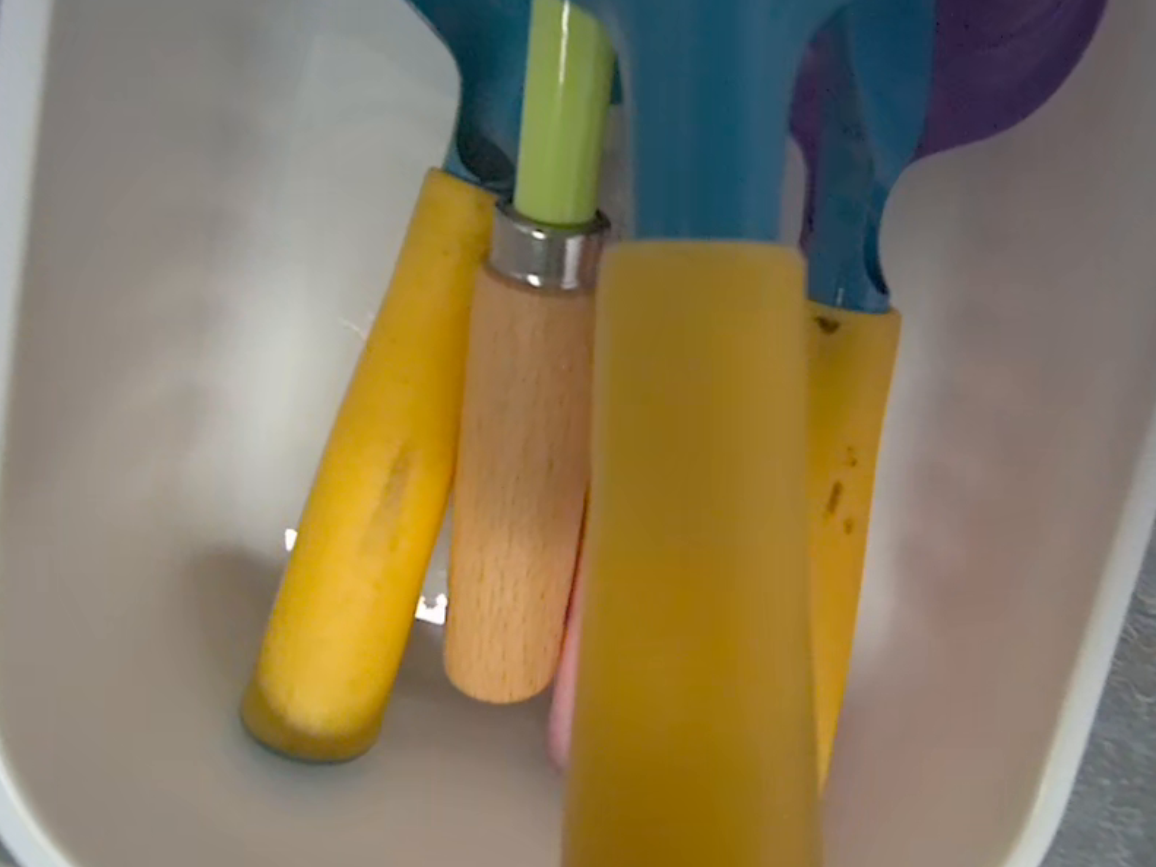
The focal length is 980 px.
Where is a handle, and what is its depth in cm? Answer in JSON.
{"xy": [348, 595], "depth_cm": 17.6}
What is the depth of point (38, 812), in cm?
13.5
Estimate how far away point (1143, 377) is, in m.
0.152
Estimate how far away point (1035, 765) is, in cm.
15.7
